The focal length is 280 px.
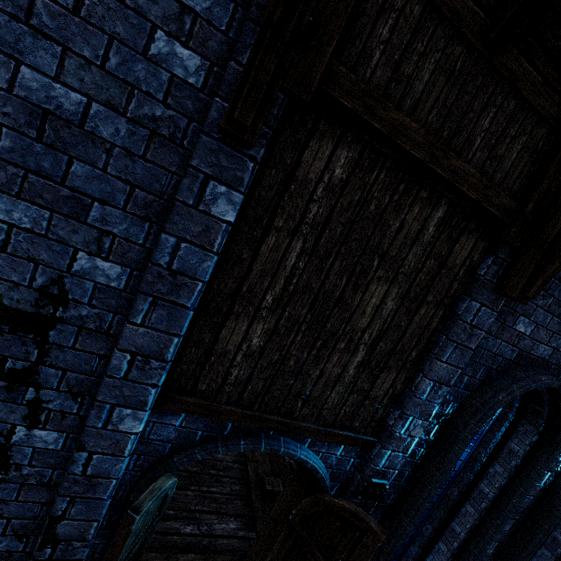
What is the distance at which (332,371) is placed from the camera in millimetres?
2893

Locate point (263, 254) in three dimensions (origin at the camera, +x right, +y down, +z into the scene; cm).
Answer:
(-14, -22, 236)

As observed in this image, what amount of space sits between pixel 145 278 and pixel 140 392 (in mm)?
967

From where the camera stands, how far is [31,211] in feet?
5.97

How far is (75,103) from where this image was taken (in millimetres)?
1720

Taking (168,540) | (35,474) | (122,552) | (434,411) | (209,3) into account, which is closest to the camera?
(209,3)

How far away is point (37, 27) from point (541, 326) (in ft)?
17.3

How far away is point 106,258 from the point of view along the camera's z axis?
2.00 meters

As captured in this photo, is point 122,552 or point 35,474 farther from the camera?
point 35,474

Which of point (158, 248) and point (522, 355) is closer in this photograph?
point (158, 248)

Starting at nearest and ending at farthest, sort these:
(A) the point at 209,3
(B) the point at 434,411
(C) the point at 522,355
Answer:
(A) the point at 209,3 → (B) the point at 434,411 → (C) the point at 522,355

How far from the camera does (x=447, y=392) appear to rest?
3.22 m

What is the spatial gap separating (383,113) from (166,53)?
156 centimetres

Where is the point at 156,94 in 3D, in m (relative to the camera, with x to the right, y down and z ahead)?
(-0.80, -1.20, 1.81)

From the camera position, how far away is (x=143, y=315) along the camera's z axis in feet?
6.94

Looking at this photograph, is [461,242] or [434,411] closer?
[461,242]

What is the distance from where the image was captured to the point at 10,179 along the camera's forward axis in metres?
1.74

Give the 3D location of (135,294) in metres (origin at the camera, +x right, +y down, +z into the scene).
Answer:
(-1.10, 0.11, 2.12)

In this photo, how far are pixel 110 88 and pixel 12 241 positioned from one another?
3.83 feet

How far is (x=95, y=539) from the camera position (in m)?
2.78

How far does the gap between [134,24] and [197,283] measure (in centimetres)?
165

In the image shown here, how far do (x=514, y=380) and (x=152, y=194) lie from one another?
4.27 m

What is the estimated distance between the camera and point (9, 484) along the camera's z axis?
2.30m
